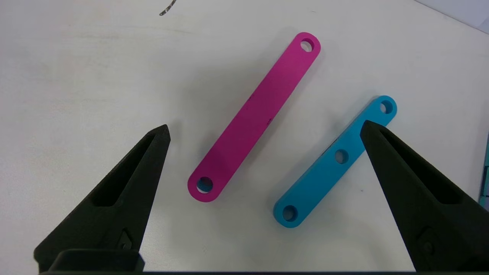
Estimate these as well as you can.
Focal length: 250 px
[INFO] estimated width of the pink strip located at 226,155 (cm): 2.0
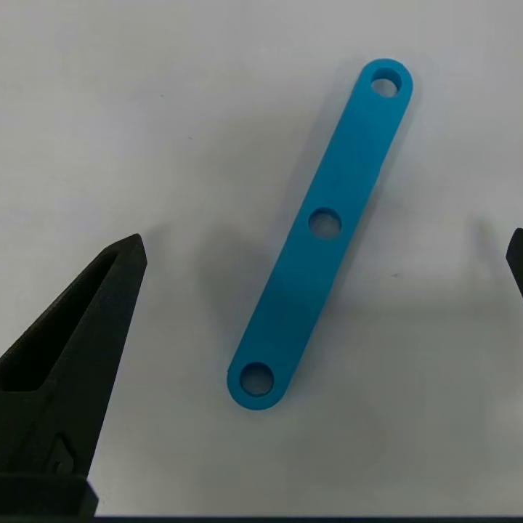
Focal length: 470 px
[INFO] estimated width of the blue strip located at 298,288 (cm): 1.8
